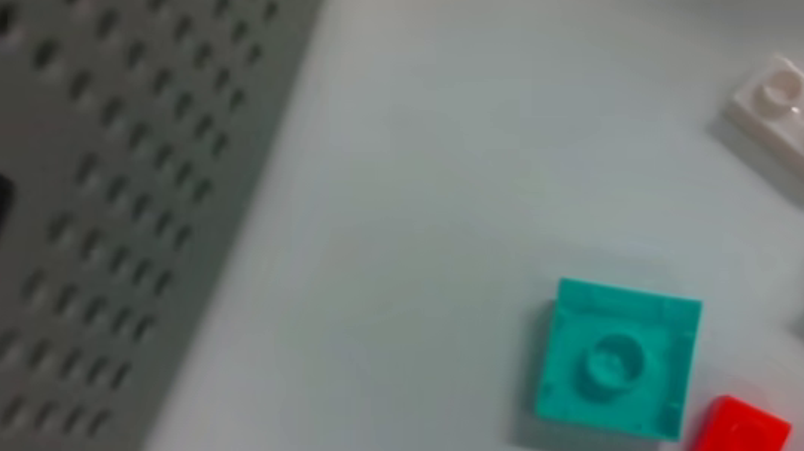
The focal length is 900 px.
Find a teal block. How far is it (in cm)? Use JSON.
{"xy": [617, 371], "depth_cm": 20.4}
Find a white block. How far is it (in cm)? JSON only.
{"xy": [782, 109], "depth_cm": 20.9}
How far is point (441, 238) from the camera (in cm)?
22.0
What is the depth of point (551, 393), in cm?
20.4
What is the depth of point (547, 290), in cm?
21.6
